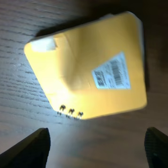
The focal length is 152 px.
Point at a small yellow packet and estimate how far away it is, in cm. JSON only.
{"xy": [88, 65], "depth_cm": 10.7}
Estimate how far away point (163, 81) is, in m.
0.136
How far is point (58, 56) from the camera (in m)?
0.104
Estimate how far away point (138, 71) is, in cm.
11.1
